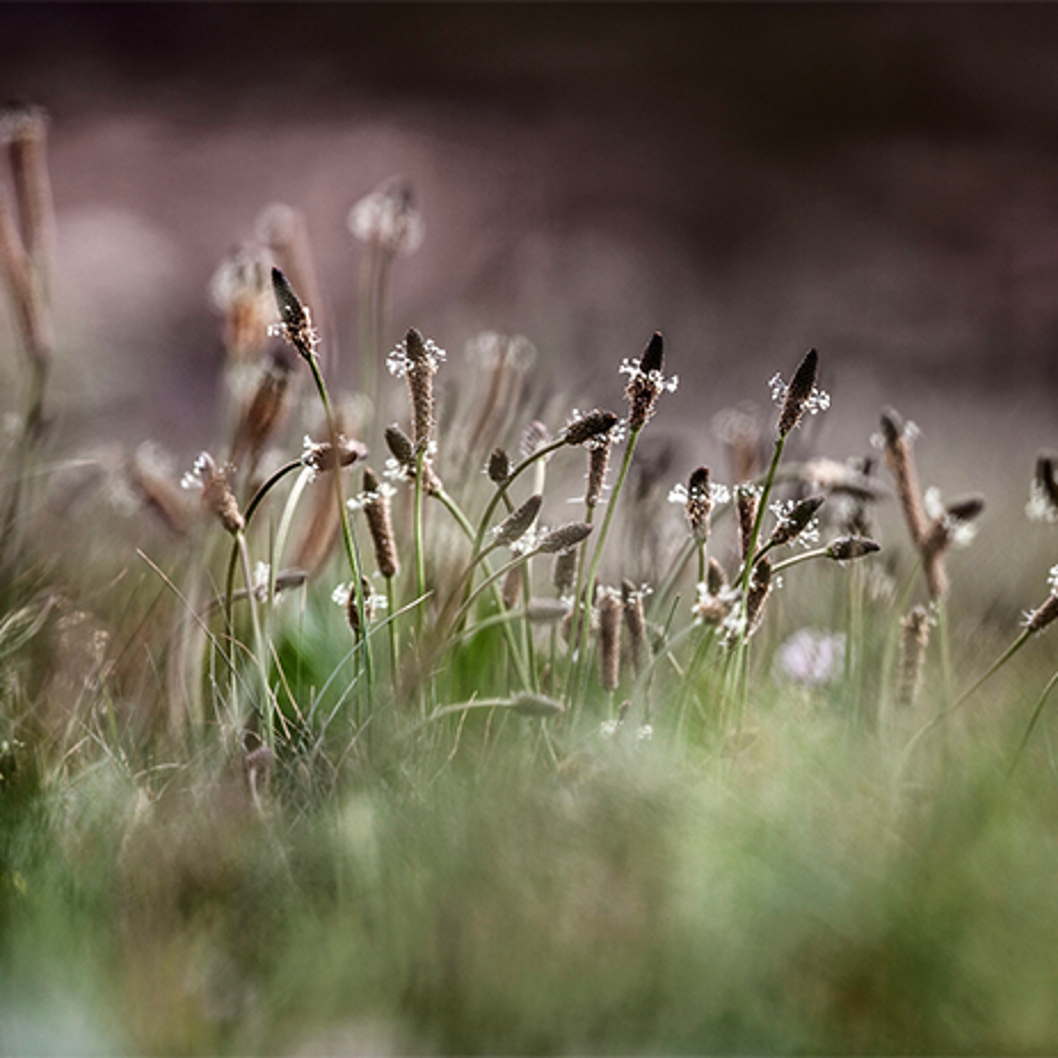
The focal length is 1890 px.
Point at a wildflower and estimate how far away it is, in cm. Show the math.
Location: (647, 382)
Endpoints: (636, 430), (656, 332)
Size in pixels = √((656 − 636)² + (430 − 332)²) = 100 px
Real size ≈ 1.7 cm
Depth = focal length × real size ÷ size in pixels = 1890 × 1.7 ÷ 100 = 32.1 cm
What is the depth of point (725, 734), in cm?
33.9
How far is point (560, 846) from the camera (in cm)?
27.0
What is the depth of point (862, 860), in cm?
26.6
